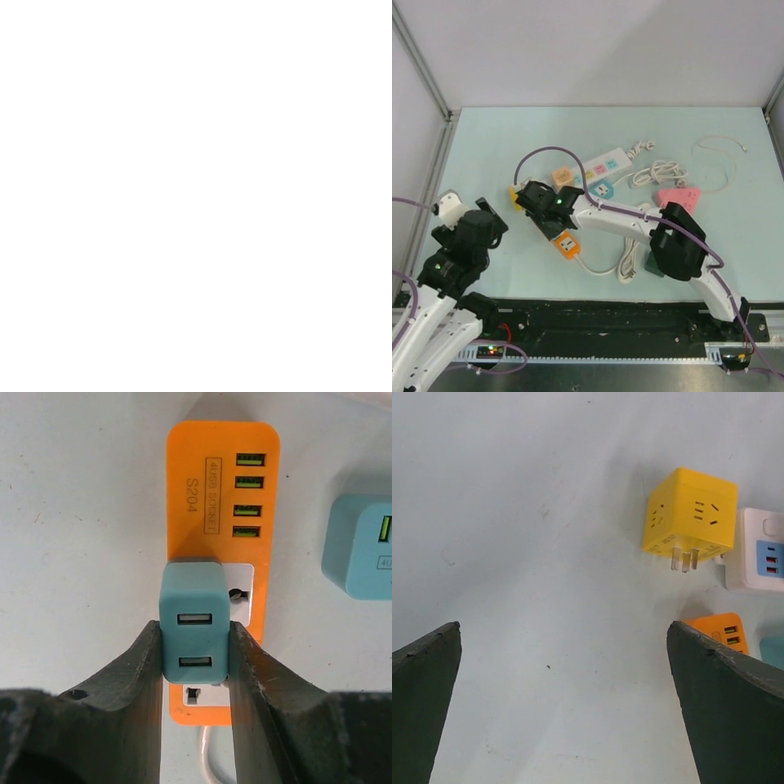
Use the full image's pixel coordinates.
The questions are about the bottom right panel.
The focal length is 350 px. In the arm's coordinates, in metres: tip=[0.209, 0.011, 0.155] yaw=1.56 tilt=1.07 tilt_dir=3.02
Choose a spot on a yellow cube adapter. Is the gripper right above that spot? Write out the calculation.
Yellow cube adapter: at (691, 514)
Going straight down, the gripper lands at: (528, 645)
Error right in the picture ≈ 0.123 m
Error up in the picture ≈ 0.101 m
Picture right, in the arm's axes = (cos(yaw), sin(yaw)) = (cos(1.56), sin(1.56)) = (0.011, 1.000)
Picture up, in the arm's axes = (-sin(yaw), cos(yaw)) = (-1.000, 0.011)
Move = error right × picture right + error up × picture up = 0.123 × (0.011, 1.000) + 0.101 × (-1.000, 0.011) = (-0.100, 0.124) m
Target = tip + move = (0.209, 0.011) + (-0.100, 0.124) = (0.109, 0.135) m
Distance to move = √((-0.100)² + 0.124²) = 0.159 m
Lined up (within 0.02 m)? 0.159 ≥ 0.02, so no
